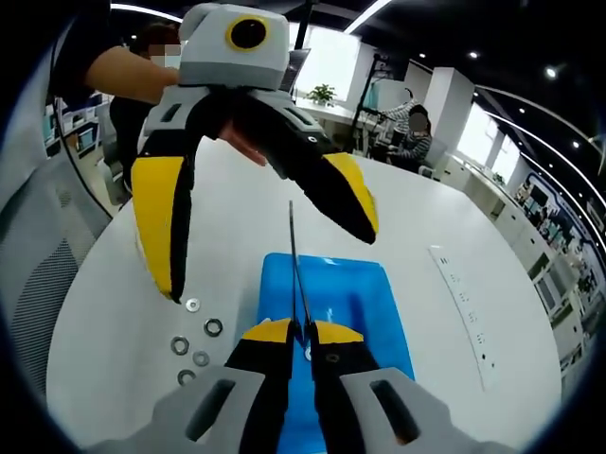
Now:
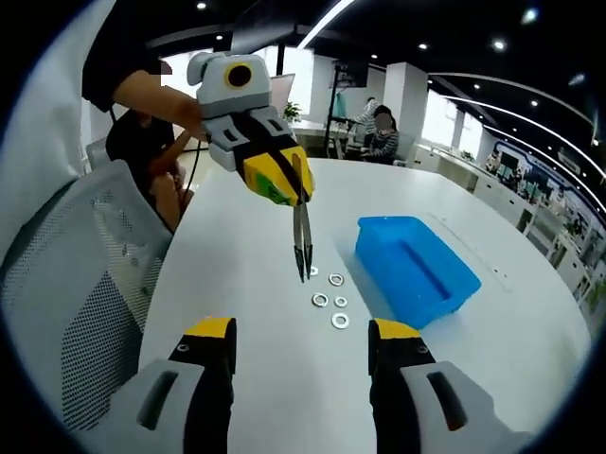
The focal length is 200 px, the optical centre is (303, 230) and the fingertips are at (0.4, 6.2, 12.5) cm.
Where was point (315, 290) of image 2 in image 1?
[182, 331]
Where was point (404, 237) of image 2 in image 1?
[358, 290]
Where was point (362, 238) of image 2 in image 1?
[267, 282]
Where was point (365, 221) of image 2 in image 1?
[279, 259]
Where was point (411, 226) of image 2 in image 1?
[371, 276]
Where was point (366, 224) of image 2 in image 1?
[280, 263]
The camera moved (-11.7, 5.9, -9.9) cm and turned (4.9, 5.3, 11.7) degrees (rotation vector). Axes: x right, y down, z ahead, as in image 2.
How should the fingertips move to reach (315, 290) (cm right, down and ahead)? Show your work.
In image 1: (182, 331)
Lens distortion: too large to triangulate
Depth by eye ≈ 22.5 cm
Right of the camera ≈ 1.4 cm
Down from the camera ≈ 6.9 cm
Offset = (right, down, depth) − fingertips = (1.4, 6.9, 22.5) − (0.4, 6.2, 12.5) = (1.0, 0.7, 10.0) cm
Between the fingers? no
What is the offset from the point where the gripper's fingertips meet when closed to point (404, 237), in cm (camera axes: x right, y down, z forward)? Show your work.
In image 1: (358, 290)
Lens distortion: small
Corrected for the turn = (358, 290) rotated by (-4.9, -5.3, -11.7) degrees = (353, 297)
Shift in y = 297 − 237 = 60 px
Pixels from centre = 297 − 230 = 67 px
Depth = (focal length × move down − pixels from centre × move ahead) / shift = (200 × 5.9 − 67 × (-9.9)) / 60 = (1180 − (-663.3)) / 60 = 1843.3 / 60 = 30.7 cm
Right of the camera ≈ 17.0 cm
Down from the camera ≈ 1.2 cm
Offset = (right, down, depth) − fingertips = (17.0, 1.2, 30.7) − (0.4, 6.2, 12.5) = (16.6, -5.0, 18.2) cm
Between the fingers? no
